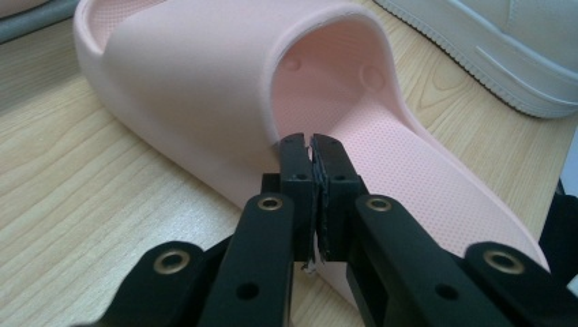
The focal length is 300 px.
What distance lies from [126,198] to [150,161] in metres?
0.022

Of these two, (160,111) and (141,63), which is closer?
(141,63)

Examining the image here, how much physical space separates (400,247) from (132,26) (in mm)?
114

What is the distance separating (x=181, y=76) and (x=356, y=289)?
0.085 metres

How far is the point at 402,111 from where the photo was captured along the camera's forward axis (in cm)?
14.8

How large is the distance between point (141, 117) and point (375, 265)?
12.6 centimetres

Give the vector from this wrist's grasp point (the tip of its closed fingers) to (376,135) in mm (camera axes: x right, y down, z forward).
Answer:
(39, -9, 40)

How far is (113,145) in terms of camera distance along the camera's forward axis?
150 millimetres

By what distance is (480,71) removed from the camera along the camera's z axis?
221mm

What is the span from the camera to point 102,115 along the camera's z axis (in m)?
0.157

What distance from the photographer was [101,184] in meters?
0.140

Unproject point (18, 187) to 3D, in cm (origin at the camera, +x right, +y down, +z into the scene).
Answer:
(-12.2, 1.1, 13.2)

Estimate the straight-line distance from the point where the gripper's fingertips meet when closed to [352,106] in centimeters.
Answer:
5.8

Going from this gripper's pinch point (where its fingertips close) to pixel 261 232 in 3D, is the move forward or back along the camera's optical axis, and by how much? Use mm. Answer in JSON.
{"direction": "back", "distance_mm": 43}

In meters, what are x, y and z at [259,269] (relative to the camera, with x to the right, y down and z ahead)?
(-0.005, 0.020, 0.055)

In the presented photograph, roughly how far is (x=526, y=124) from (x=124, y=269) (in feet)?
0.894

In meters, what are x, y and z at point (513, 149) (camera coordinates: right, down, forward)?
(0.155, -0.010, 0.203)

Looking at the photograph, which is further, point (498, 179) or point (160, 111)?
point (498, 179)

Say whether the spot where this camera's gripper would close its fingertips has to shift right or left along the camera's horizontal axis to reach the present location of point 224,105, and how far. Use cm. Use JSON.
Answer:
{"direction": "left", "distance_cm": 2.6}

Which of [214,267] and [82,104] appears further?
[82,104]

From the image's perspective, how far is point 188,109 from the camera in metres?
0.123

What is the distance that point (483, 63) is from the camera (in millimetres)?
217

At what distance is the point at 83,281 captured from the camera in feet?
0.396

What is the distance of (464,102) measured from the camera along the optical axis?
21.6 centimetres

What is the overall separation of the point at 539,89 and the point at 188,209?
239 mm

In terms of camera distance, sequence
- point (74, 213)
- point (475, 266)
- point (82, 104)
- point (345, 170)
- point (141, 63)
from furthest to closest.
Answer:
point (82, 104) > point (74, 213) > point (141, 63) > point (345, 170) > point (475, 266)

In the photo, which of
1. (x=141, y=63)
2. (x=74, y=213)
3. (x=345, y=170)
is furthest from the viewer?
(x=74, y=213)
